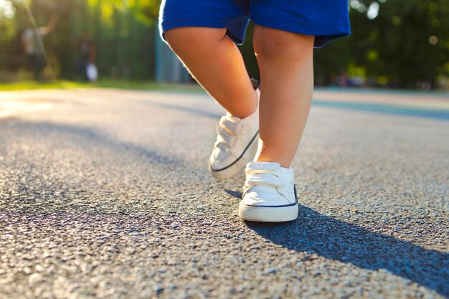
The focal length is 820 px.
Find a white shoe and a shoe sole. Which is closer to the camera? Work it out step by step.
White shoe: pixel (234, 143), depth: about 103.7 cm
Shoe sole: pixel (268, 213), depth: about 85.7 cm
Compare the depths: 85.7 < 103.7
Closer: shoe sole
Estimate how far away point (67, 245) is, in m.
0.779
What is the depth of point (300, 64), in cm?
90.9
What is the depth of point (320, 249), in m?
0.789
